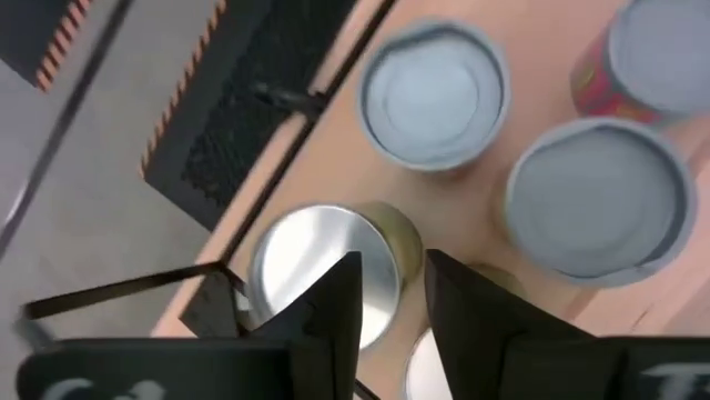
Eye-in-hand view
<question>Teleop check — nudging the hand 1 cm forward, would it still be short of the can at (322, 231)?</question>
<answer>Yes.</answer>
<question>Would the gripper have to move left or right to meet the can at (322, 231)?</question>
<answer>I'd say left.</answer>
